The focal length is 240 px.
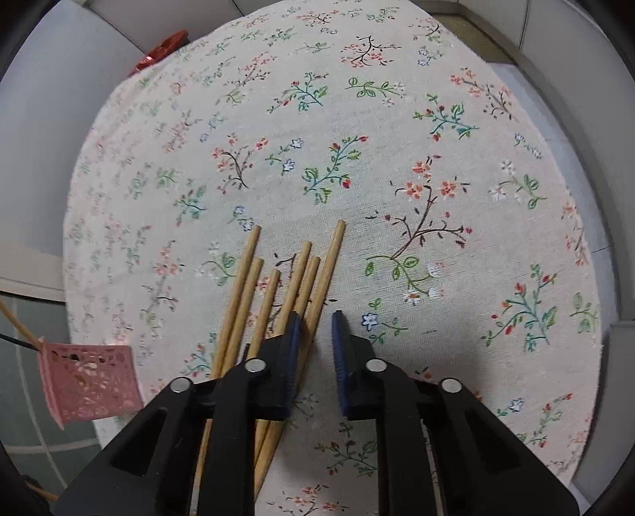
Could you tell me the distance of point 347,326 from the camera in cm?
12.1

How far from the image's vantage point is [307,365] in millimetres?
125

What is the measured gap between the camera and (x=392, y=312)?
0.380 ft

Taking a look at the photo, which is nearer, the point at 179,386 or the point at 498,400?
the point at 179,386

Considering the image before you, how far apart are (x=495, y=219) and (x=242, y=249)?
152 mm

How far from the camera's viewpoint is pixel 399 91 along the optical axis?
137 millimetres

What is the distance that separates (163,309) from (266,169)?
136 mm

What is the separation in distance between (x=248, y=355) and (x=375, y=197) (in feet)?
0.39

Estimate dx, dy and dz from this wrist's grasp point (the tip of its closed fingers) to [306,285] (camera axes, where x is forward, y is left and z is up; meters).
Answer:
(0.004, 0.007, 0.022)

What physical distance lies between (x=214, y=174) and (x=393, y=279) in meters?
0.15

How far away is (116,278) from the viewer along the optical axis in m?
0.20

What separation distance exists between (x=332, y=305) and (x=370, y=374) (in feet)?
0.18

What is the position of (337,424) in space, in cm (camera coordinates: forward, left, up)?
(11.3, -1.1, -9.1)

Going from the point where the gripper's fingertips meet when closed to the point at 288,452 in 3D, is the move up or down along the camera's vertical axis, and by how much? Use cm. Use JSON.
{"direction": "down", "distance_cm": 8.4}

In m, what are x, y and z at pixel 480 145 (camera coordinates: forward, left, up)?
(0.114, -0.100, 0.070)

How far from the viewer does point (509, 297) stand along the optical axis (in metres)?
0.10

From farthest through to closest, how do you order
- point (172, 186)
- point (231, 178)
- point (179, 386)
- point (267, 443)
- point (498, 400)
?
point (172, 186), point (231, 178), point (267, 443), point (498, 400), point (179, 386)

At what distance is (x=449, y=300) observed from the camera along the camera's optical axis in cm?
10.8

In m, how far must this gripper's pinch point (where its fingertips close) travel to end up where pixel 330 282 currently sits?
0.03

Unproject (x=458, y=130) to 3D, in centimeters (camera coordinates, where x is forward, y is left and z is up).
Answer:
(12.0, -8.9, 8.1)

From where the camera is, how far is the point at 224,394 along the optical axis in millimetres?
63

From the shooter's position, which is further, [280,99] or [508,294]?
[280,99]

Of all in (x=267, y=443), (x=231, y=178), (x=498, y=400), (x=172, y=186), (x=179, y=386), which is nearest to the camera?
(x=179, y=386)

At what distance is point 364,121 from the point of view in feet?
0.46

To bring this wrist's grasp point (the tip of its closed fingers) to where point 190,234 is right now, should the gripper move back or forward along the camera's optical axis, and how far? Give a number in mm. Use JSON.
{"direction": "forward", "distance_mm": 40}

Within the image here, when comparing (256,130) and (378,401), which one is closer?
(378,401)

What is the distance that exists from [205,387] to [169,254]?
0.460 ft
